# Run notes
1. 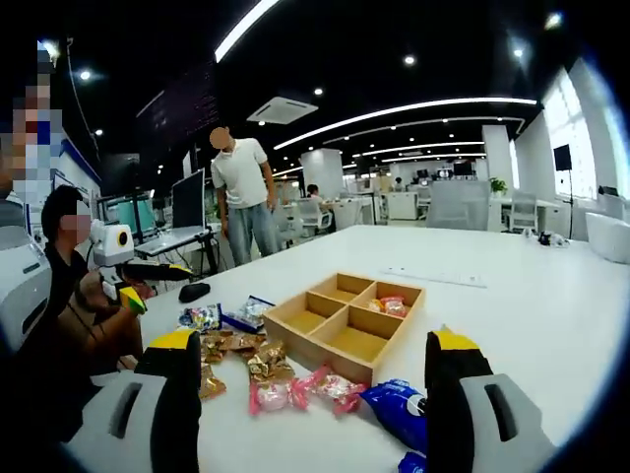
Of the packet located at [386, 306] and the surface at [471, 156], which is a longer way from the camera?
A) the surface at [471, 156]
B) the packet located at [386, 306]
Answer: A
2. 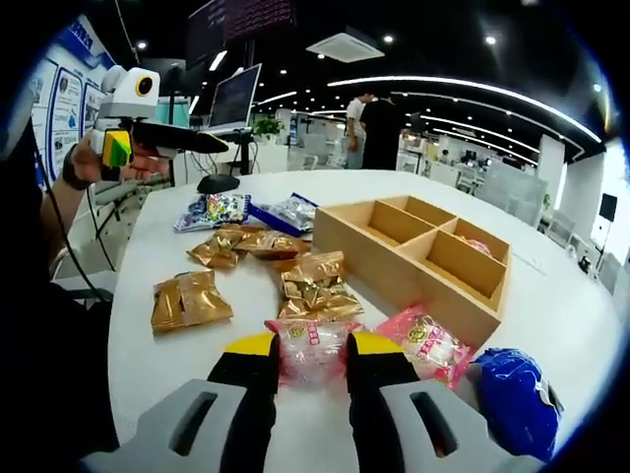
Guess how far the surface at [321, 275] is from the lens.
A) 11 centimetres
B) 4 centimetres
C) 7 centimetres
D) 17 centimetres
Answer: D
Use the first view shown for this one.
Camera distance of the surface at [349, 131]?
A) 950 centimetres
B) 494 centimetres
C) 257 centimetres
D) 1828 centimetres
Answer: B
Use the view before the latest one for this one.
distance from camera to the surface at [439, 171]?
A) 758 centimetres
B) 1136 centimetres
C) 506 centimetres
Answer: C
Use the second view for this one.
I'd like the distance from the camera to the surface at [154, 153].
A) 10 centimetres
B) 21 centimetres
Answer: B
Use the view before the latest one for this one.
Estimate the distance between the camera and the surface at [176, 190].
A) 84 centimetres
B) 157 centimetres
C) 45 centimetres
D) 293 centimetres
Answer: A
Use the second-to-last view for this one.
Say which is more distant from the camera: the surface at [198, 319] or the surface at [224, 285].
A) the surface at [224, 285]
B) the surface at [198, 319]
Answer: A
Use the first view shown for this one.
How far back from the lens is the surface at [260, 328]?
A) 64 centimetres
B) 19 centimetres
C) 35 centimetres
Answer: C
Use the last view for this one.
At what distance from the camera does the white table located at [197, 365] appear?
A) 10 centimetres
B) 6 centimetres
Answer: A
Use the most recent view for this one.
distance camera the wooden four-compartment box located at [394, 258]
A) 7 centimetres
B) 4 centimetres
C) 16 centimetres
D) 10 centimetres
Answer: C
